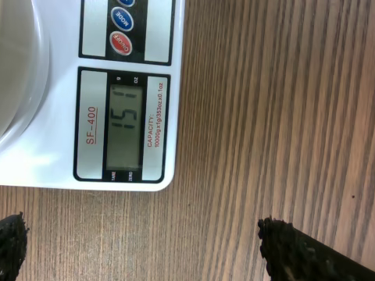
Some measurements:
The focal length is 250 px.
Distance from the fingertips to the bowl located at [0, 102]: seven centimetres.
